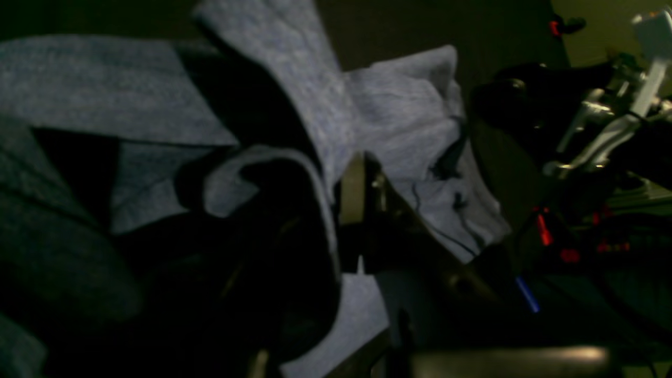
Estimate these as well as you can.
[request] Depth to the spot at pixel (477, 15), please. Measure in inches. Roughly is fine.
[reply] 15 inches
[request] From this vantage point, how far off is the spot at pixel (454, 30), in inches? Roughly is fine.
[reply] 14 inches
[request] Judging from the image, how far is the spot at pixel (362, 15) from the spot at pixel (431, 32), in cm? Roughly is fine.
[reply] 10 centimetres
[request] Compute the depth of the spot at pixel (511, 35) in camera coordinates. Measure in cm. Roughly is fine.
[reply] 45 centimetres
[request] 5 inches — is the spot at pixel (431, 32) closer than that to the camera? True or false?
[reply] False
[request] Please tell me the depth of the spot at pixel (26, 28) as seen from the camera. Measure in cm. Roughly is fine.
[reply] 13 centimetres
